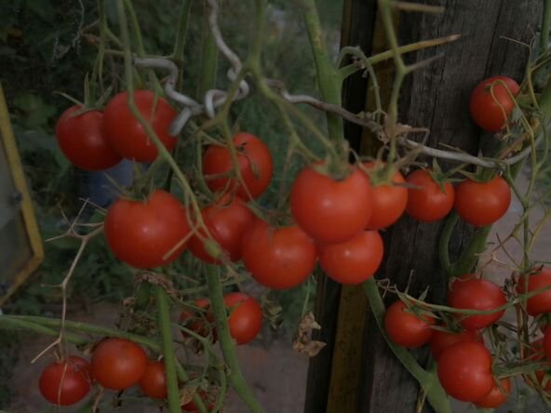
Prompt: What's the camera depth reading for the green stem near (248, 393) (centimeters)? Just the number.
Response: 50.2

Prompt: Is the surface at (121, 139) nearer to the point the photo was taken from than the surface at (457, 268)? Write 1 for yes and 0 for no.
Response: 1

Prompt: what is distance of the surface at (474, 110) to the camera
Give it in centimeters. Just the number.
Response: 49.7

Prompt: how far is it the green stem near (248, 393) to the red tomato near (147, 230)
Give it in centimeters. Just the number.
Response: 15.1

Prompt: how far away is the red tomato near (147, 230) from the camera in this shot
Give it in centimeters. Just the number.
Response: 37.7

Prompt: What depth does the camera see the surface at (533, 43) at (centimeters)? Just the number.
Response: 50.6

